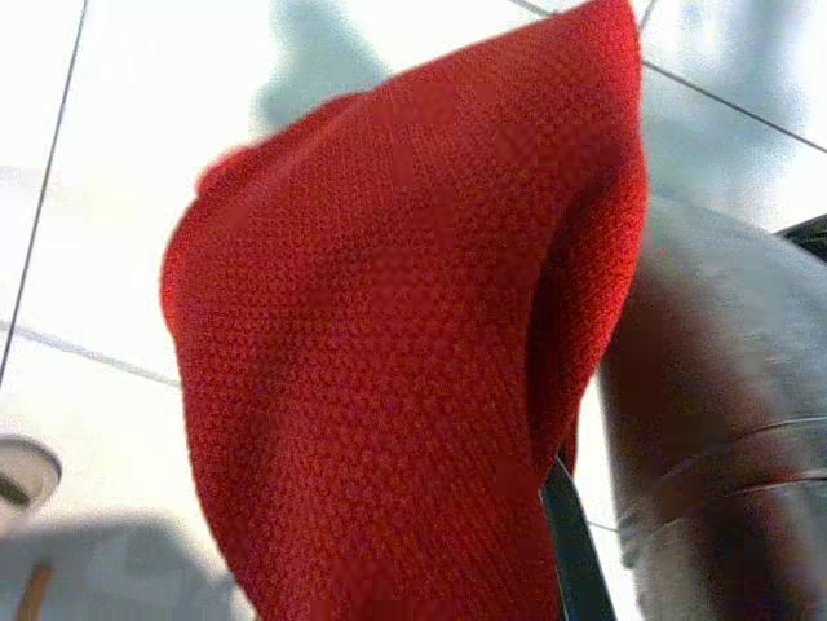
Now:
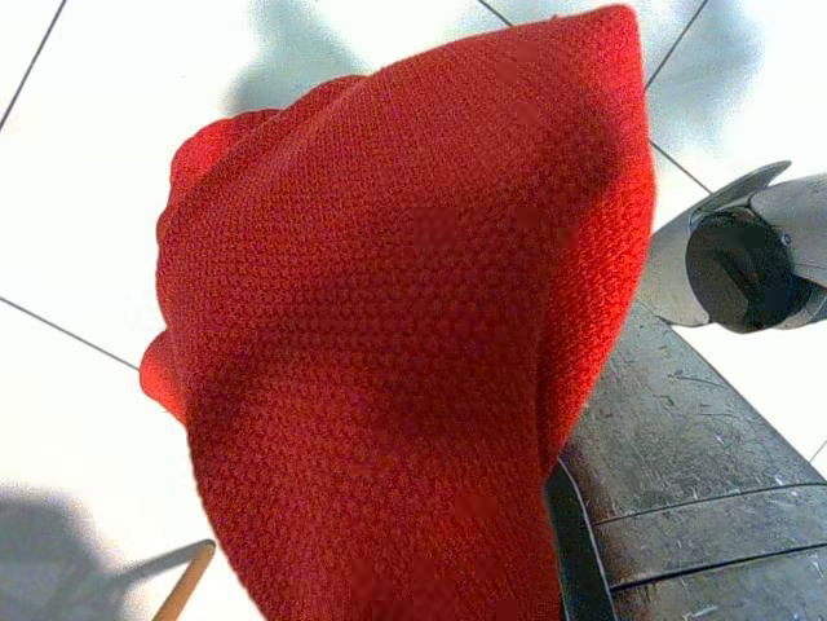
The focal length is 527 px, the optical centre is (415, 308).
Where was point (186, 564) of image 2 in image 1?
hidden
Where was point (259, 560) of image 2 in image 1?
on the gripper
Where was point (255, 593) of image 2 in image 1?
on the gripper
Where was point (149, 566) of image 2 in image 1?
hidden
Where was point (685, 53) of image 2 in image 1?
out of view
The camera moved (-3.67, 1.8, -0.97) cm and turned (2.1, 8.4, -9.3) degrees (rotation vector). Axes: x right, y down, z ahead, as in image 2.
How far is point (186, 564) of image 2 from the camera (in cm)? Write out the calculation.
Same point in image 1: hidden, so can't triangulate
Depth: about 68.8 cm
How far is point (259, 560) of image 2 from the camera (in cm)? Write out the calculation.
Same point in image 1: it moves with the camera, so can't triangulate
Depth: about 6.0 cm
